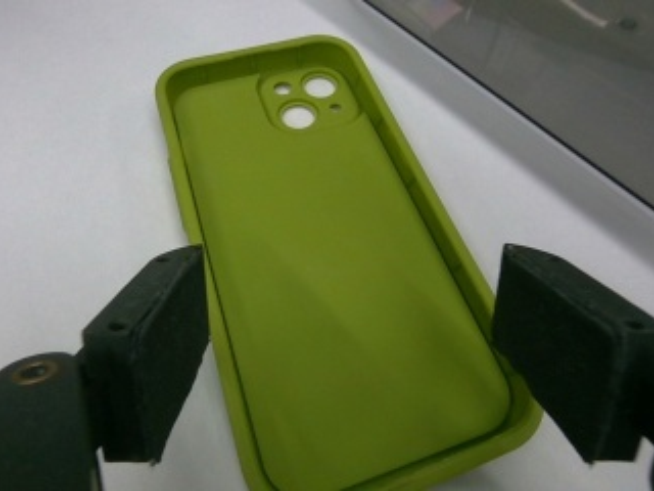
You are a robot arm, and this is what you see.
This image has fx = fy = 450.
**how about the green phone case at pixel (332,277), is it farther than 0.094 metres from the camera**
Yes

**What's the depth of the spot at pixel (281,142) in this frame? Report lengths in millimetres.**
159 millimetres

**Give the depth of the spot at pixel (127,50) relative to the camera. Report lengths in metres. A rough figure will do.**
0.18 metres

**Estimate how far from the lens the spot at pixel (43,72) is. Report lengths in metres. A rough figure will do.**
0.17 metres

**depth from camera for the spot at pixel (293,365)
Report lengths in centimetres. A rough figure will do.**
12 centimetres

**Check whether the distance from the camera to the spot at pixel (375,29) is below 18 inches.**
Yes

